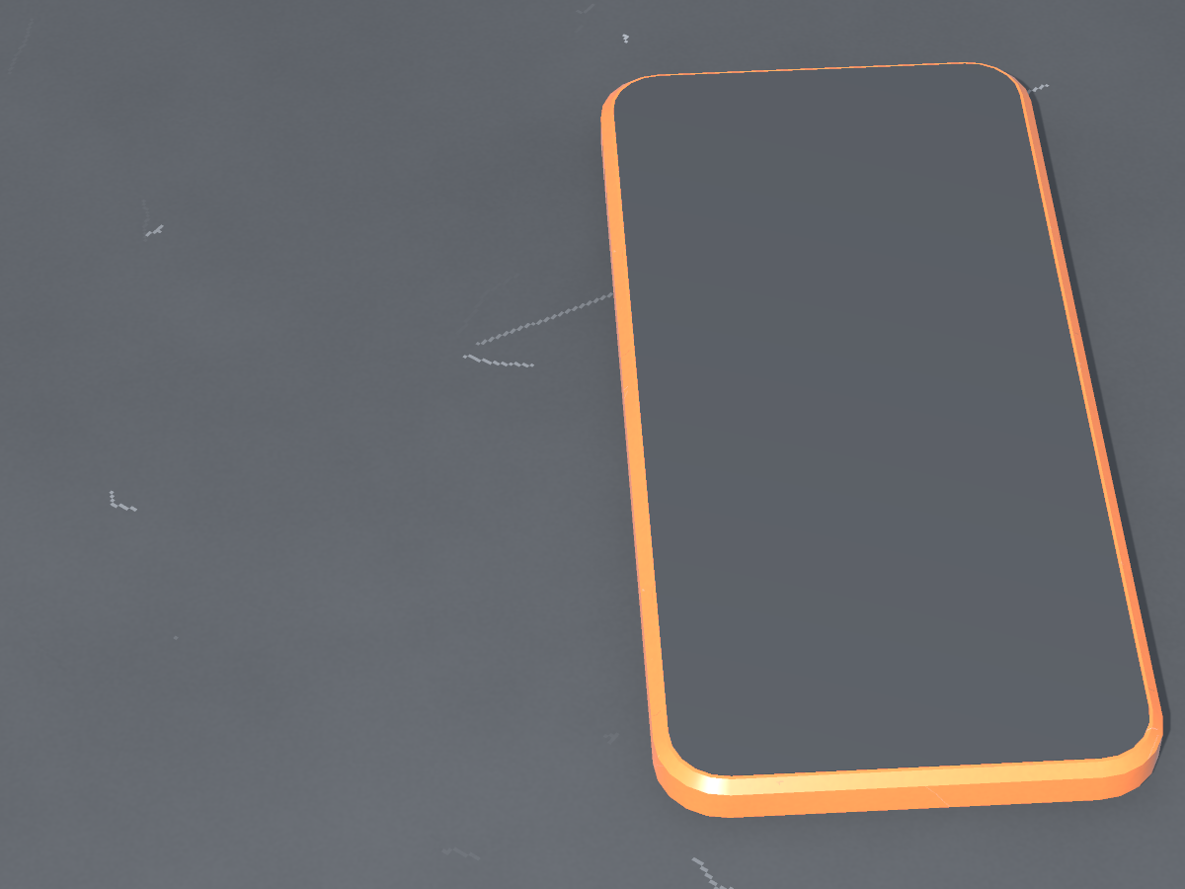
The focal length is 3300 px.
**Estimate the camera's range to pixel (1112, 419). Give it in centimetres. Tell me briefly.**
I'd say 48.4 cm.

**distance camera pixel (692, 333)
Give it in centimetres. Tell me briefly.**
Somewhere near 48.5 cm.

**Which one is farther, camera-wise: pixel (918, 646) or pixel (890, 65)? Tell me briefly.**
Pixel (890, 65) is the farther one.

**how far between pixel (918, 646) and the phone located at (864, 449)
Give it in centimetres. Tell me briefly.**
Roughly 3.6 cm in a straight line.

